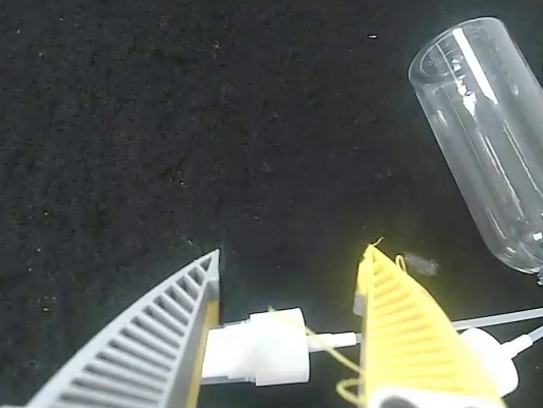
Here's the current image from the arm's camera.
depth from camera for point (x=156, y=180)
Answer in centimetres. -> It's about 17.7 cm away.
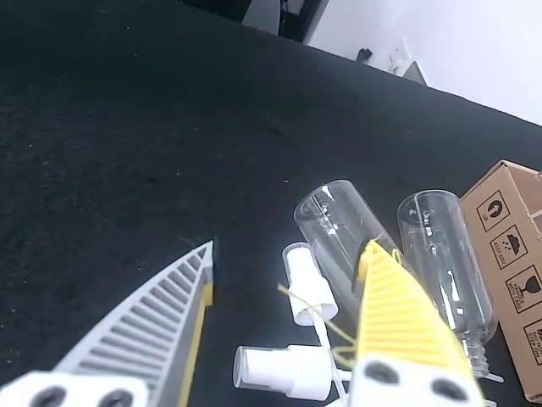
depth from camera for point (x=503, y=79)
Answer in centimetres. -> It's about 104.3 cm away.
